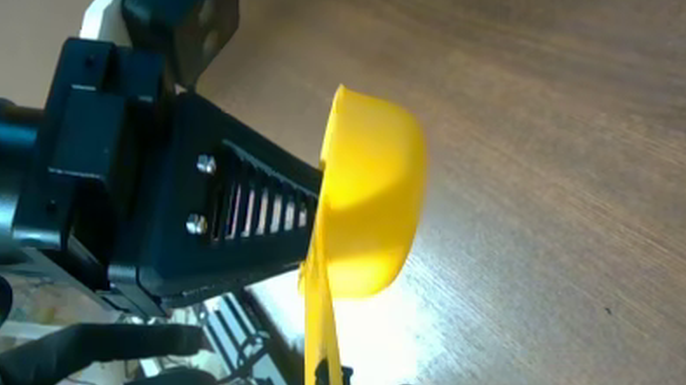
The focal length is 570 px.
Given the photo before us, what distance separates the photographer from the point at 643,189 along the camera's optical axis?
338mm

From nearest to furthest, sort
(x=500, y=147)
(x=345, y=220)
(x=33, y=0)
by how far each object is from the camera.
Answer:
(x=345, y=220) → (x=500, y=147) → (x=33, y=0)

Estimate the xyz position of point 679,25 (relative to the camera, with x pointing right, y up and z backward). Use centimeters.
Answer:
(20.5, 10.2, -35.0)

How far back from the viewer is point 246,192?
0.19 metres

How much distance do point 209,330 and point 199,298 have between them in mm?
433

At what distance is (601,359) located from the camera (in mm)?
329

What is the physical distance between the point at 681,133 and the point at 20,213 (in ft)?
1.11

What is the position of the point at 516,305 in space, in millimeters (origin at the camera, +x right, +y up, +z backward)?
(115, -75, -377)

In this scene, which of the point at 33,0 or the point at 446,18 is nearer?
the point at 446,18

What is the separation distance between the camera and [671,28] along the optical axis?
1.157 ft

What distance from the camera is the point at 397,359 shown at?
0.44m

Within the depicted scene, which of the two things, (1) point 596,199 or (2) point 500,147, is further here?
(2) point 500,147

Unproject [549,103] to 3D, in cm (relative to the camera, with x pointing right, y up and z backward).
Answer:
(14.5, 6.2, -40.2)

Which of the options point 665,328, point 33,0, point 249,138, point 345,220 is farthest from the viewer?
point 33,0

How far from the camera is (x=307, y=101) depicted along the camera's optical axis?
62.1 cm

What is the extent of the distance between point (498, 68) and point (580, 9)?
6.9cm

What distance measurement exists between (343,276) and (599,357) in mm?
236

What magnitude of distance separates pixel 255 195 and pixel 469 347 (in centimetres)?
25.5

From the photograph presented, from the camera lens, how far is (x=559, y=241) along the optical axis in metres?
0.37

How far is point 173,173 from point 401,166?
0.07 m

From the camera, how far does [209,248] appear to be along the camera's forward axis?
0.581 feet

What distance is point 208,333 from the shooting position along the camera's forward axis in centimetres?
61.1

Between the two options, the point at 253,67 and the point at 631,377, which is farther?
the point at 253,67
